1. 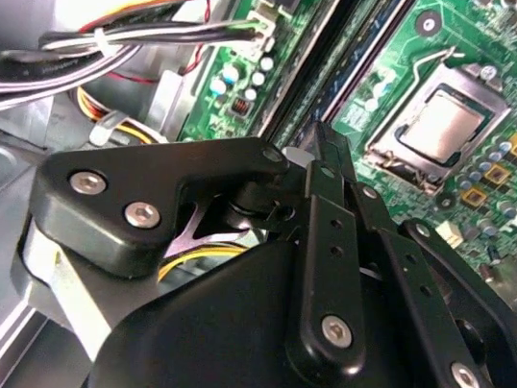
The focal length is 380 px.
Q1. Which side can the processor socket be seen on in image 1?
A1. Right.

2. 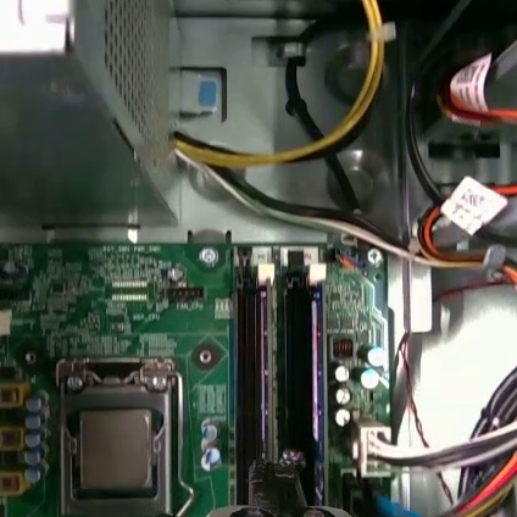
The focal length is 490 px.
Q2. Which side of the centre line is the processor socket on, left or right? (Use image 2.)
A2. Left.

